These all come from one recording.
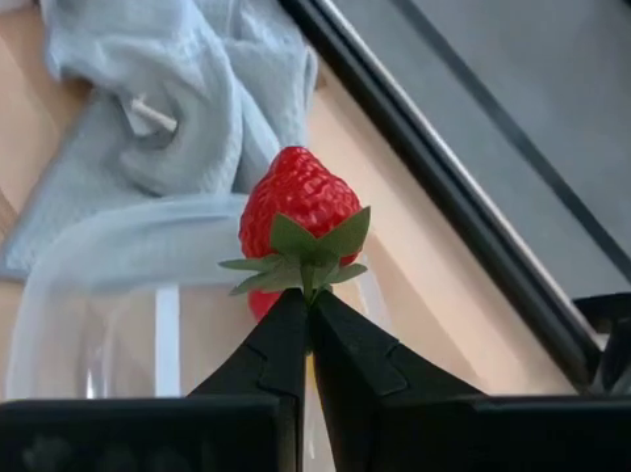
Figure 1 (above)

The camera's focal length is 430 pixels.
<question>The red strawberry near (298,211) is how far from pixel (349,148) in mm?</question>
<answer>200 millimetres</answer>
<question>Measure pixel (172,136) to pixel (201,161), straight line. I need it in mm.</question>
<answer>22 millimetres</answer>
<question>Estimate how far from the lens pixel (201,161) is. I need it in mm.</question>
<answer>235 millimetres</answer>
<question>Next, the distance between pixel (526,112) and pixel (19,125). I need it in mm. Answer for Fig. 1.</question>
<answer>1744 millimetres</answer>
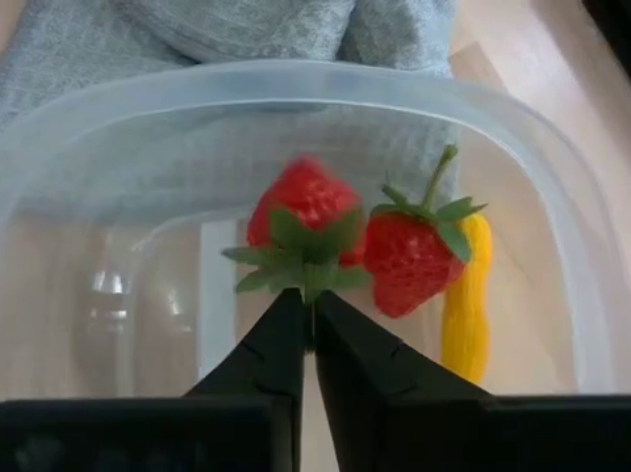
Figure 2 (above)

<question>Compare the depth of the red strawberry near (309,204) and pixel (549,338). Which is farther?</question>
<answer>Pixel (549,338)</answer>
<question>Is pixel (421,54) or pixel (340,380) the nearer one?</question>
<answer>Pixel (340,380)</answer>
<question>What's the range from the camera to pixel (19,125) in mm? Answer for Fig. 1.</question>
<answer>237 millimetres</answer>
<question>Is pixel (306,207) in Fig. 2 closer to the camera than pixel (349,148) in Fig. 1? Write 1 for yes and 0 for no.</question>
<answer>1</answer>
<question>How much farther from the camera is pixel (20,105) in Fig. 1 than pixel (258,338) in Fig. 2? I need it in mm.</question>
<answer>165 millimetres</answer>
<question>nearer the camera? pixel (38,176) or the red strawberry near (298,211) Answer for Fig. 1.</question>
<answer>The red strawberry near (298,211)</answer>
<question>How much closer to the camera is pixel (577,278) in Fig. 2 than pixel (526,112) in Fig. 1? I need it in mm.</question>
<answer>1463 millimetres</answer>
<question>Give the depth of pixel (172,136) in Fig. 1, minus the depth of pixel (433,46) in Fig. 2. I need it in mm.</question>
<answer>96 millimetres</answer>
